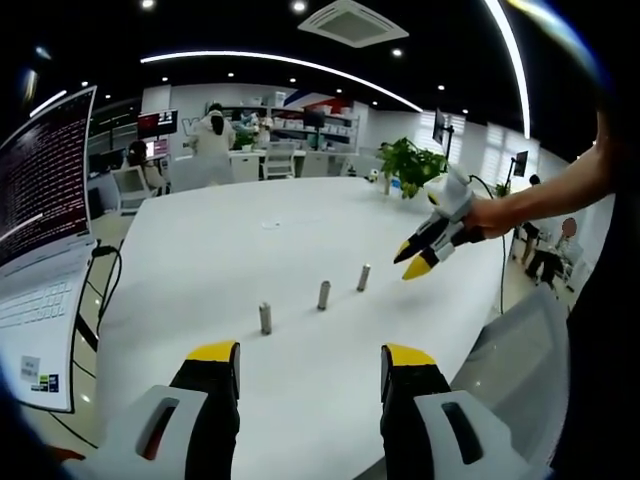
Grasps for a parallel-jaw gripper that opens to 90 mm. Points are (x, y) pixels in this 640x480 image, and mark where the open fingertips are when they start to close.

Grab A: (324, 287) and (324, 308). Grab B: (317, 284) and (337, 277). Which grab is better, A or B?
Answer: A

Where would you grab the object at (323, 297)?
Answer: [[312, 295], [335, 299]]

